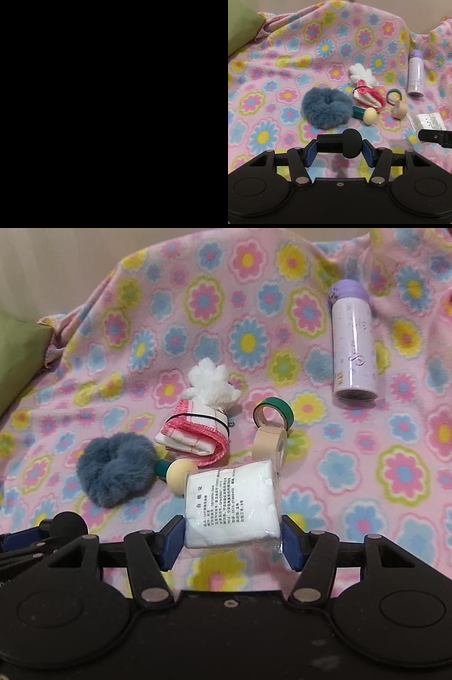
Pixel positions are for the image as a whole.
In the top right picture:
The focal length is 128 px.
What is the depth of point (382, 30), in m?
0.360
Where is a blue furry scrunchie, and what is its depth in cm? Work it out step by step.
Location: (326, 109)
Endpoints: (301, 106), (352, 111)
Size in the image = sqrt((352 - 301)^2 + (111 - 106)^2) = 51 px
Real size ≈ 10.4 cm
Distance = focal length * real size / size in the image = 128 * 10.4 / 51 = 26.1 cm
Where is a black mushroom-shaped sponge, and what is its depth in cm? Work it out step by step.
Location: (351, 143)
Endpoints: (316, 143), (362, 143)
Size in the image = 362 - 316 = 46 px
Real size ≈ 5.2 cm
Distance = focal length * real size / size in the image = 128 * 5.2 / 46 = 14.5 cm
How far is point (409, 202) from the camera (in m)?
0.039
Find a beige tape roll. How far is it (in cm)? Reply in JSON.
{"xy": [399, 109], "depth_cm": 29.1}
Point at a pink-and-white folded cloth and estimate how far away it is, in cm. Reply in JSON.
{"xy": [368, 97], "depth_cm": 28.3}
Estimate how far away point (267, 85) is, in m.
0.302
